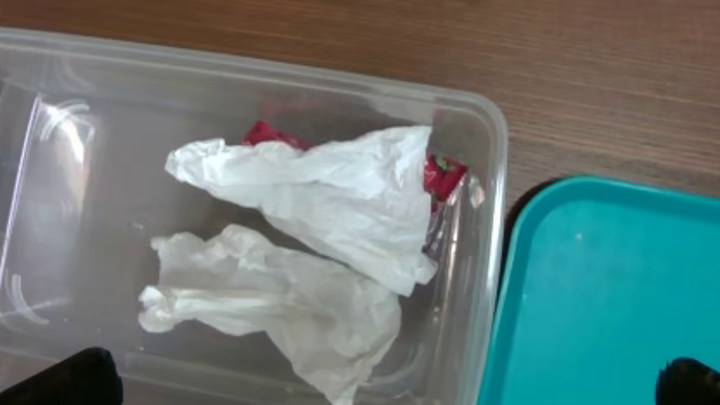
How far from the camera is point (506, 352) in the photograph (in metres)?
0.350

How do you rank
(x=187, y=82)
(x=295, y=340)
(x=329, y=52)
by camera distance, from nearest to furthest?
1. (x=187, y=82)
2. (x=295, y=340)
3. (x=329, y=52)

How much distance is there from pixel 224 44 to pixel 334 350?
0.708 feet

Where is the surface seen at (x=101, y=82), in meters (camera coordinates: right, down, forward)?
(-0.156, -0.073, 0.345)

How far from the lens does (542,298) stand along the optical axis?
35.1 cm

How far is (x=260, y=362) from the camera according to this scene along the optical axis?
1.210ft

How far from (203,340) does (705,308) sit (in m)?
0.319

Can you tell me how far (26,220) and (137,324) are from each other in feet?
0.338

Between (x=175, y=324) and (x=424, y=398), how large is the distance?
6.57 inches

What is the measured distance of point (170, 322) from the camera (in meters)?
0.341

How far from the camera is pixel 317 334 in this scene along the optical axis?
0.336m

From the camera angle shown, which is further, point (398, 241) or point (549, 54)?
point (549, 54)

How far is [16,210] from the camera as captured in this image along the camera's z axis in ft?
1.268

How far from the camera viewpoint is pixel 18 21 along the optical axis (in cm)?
40.4

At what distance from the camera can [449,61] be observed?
1.203 feet

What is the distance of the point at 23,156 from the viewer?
0.386m

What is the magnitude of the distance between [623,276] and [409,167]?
0.156m

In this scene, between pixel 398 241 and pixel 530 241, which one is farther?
pixel 530 241

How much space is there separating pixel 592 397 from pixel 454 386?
0.368 ft

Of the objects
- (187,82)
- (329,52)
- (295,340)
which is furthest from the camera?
(329,52)

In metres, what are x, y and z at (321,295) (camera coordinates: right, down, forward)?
(-0.022, 0.054, 0.334)

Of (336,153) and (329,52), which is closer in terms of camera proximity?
(336,153)

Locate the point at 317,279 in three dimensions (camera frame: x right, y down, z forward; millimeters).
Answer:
(-24, 45, 333)
